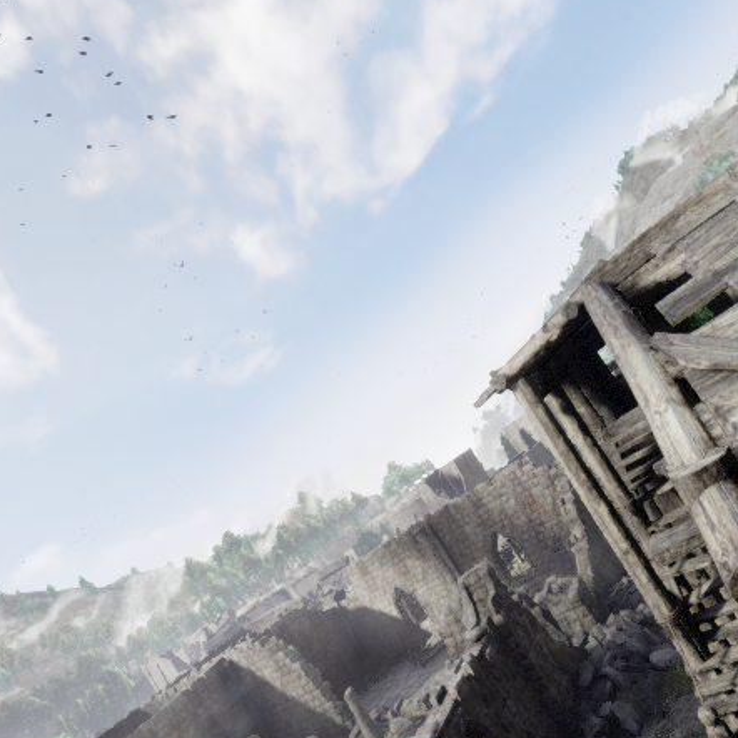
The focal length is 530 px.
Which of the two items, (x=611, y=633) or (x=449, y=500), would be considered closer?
(x=611, y=633)

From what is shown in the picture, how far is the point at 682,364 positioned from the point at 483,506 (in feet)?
88.3

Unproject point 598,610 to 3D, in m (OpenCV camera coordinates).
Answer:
(9.03, 9.53, 19.85)

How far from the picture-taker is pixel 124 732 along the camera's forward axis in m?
32.4

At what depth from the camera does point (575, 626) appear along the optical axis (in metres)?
19.4

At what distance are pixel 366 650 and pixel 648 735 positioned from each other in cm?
2667

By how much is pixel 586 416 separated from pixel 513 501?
18.0 meters

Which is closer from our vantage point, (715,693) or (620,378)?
(715,693)

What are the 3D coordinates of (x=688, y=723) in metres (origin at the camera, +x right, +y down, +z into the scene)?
(8.04, 8.94, 12.38)

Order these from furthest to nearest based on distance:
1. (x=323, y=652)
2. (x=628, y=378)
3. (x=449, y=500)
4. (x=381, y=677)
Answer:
(x=449, y=500) → (x=323, y=652) → (x=381, y=677) → (x=628, y=378)

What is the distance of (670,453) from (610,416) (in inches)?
355

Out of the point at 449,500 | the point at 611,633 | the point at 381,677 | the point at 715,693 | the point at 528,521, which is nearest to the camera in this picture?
the point at 715,693

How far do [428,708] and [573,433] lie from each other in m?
18.4

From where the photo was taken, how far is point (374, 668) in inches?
1364

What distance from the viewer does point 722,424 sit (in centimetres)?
506

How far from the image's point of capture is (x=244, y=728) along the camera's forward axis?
91.2ft

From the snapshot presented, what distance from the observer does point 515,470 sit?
1186 inches

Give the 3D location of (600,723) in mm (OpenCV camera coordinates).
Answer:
(6386, 9814, 13704)

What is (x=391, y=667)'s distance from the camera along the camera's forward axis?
33550 millimetres

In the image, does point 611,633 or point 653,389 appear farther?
point 611,633

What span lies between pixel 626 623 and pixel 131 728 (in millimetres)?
31355

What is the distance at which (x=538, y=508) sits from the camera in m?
29.7

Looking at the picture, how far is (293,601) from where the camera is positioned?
131 ft
